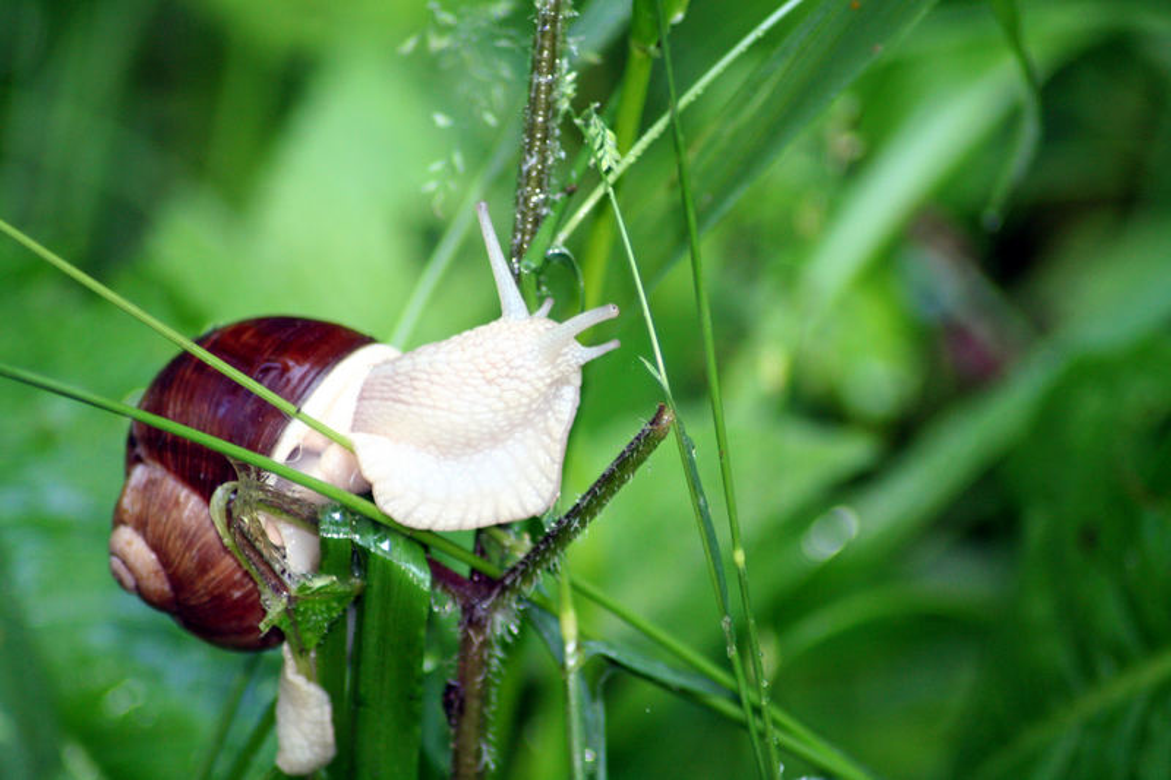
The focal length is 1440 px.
<question>Guess how far the brown spiral shell is from the lens. In mm, please. Roughly is fine.</question>
<answer>169</answer>
<question>If I'm looking through this camera, how far away is the surface at 346,665? In mm, please. Roughly is fine.</question>
<answer>165</answer>
<question>What distance separates the surface at 346,665 from the brown spiral shell at pixel 192,473? In mm, please. Roughly is fine.</question>
<answer>29</answer>
<question>the depth at the surface at 488,429? In mm, please. Roughly is fine.</question>
<answer>169</answer>
<question>If I'm looking through this camera, how far away is the surface at 192,384? In mm, please. Roughly is fine.</question>
<answer>168</answer>
<question>Say the depth of the surface at 220,606. In mm, please. Roughly is fine.</question>
<answer>166</answer>
